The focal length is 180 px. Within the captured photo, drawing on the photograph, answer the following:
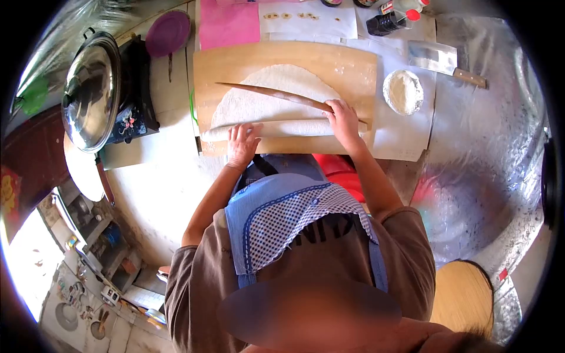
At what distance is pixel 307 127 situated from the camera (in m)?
0.491

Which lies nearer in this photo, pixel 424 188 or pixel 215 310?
pixel 215 310

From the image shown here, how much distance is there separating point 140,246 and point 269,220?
9.602ft

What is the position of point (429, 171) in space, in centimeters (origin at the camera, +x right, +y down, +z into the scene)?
(61.0, -5.1, 54.3)

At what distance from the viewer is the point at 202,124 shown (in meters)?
0.512

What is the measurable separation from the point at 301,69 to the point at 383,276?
0.523 meters

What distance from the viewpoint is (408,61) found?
1.279 ft

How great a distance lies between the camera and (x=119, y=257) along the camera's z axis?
5.815 feet

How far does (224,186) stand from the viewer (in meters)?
0.439

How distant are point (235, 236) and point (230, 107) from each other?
39.8cm

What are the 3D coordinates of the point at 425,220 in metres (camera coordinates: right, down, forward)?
(0.611, 0.150, 0.559)

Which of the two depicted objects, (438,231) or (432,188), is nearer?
(438,231)

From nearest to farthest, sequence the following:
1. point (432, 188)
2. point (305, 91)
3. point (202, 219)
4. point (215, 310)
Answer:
point (215, 310)
point (202, 219)
point (305, 91)
point (432, 188)

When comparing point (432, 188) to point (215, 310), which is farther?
point (432, 188)

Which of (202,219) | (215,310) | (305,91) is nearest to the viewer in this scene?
(215,310)

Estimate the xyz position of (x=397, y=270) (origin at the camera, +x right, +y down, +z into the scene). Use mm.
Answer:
(158, 114, 183)

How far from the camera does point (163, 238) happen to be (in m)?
1.954

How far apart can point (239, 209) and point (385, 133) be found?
0.578 m

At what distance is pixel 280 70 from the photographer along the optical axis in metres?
0.446

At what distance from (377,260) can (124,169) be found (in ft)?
7.019

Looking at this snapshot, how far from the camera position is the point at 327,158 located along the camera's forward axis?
1.255 meters

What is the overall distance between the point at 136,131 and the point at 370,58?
31.03 inches

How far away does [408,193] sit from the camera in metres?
0.702
